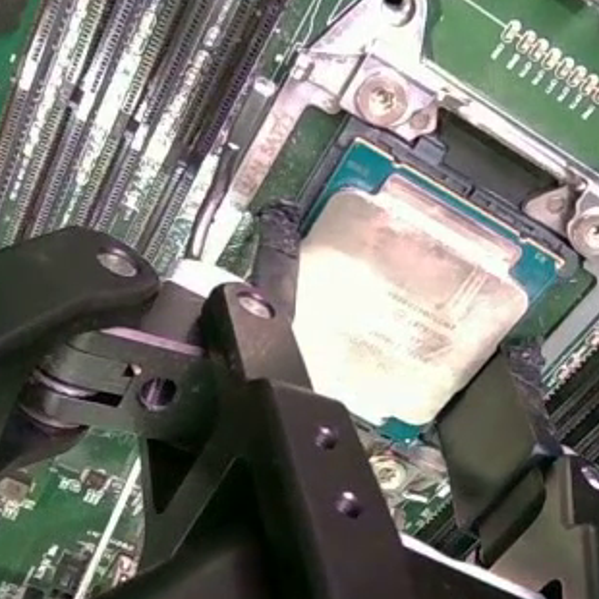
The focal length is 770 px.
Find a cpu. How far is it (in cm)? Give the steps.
Pixel: (412, 292)
Endpoints: (302, 239), (493, 349)
Apparent size = √((493 − 302)² + (349 − 239)²) = 220 px
Actual size ≈ 4.3 cm
Depth = focal length × actual size / apparent size = 770 × 4.3 / 220 = 15.1 cm
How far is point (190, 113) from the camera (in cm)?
13.2
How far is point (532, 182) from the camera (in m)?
0.139
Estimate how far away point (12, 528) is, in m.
0.199
